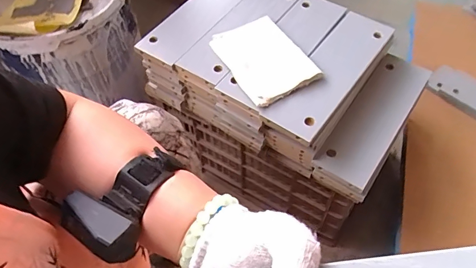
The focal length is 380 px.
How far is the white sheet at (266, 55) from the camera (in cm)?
58.9
